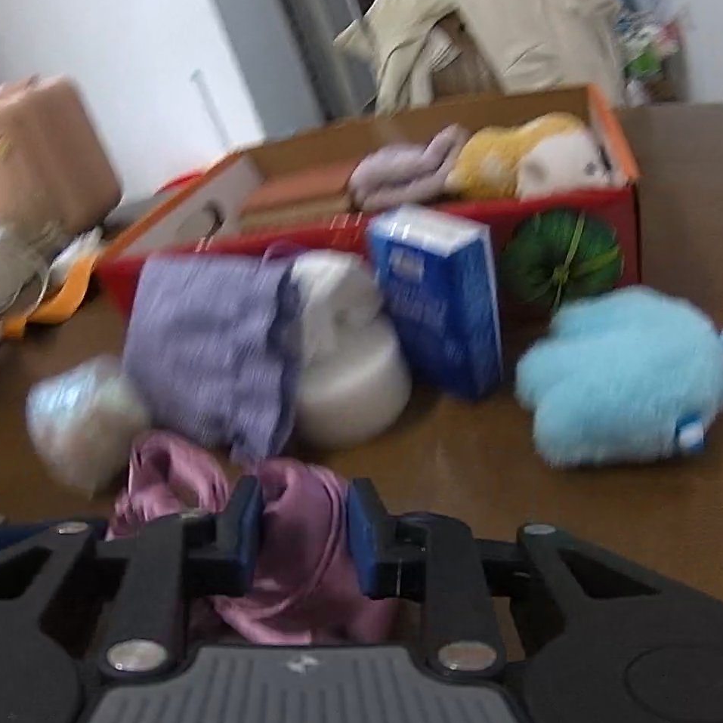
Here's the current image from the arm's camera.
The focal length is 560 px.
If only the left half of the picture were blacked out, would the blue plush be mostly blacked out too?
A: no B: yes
A
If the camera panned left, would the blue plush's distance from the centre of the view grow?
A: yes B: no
A
